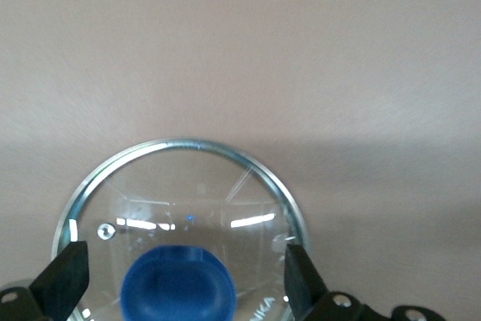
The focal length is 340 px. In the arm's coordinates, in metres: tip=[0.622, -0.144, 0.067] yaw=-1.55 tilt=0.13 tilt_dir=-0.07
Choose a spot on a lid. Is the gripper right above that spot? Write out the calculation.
Lid: pixel (189, 192)
Spot straight below the gripper: (188, 251)
Offset right in the picture: about -0.001 m
Offset up in the picture: about 0.027 m
Picture right, in the arm's axes = (cos(yaw), sin(yaw)) = (cos(-1.55), sin(-1.55)) = (0.021, -1.000)
Picture up, in the arm's axes = (-sin(yaw), cos(yaw)) = (1.000, 0.021)
Move = offset right * picture right + offset up * picture up = -0.001 * (0.021, -1.000) + 0.027 * (1.000, 0.021) = (0.027, 0.002) m
New position = tip + move = (0.622, -0.144) + (0.027, 0.002) = (0.649, -0.142) m
Length of the move = sqrt(0.027^2 + 0.002^2) = 0.027 m
Lined up (within 0.02 m)? 0.027 >= 0.02, so no
